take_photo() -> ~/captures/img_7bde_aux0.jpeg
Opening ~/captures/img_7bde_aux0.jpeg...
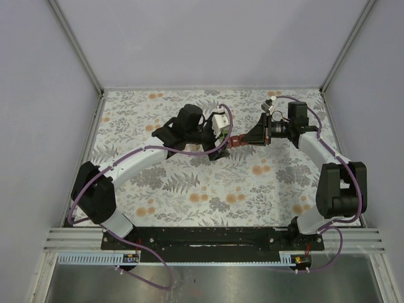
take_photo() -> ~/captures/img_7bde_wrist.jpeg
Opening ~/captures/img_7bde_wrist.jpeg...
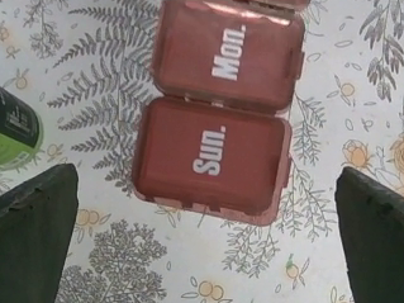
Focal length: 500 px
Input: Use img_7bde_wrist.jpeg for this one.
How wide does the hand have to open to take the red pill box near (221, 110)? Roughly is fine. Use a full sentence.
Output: The red pill box near (221, 110) measures 3 centimetres across.
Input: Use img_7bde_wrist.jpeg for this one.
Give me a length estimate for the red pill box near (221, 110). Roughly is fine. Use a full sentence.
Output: The real-world length of the red pill box near (221, 110) comes to approximately 4 centimetres.
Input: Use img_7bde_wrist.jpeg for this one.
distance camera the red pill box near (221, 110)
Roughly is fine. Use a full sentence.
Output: The z-distance from the camera to the red pill box near (221, 110) is 13 centimetres.
